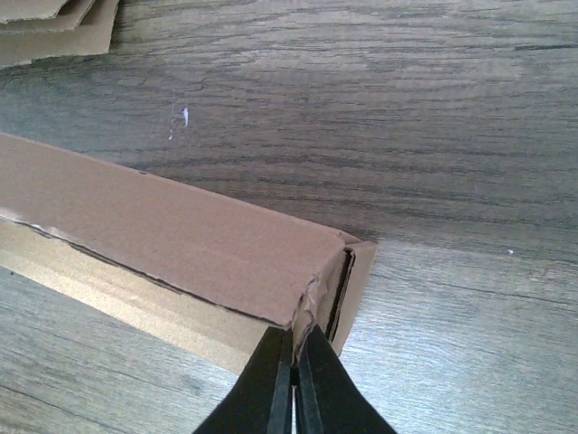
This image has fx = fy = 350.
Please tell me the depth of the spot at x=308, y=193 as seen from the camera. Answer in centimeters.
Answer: Approximately 20.6cm.
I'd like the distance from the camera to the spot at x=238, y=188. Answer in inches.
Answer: Approximately 8.6in.
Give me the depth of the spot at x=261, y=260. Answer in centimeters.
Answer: Approximately 10.1cm.
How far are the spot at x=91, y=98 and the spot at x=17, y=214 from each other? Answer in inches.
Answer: Approximately 6.8in.
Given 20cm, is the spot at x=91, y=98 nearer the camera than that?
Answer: No.
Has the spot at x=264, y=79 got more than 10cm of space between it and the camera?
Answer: Yes.
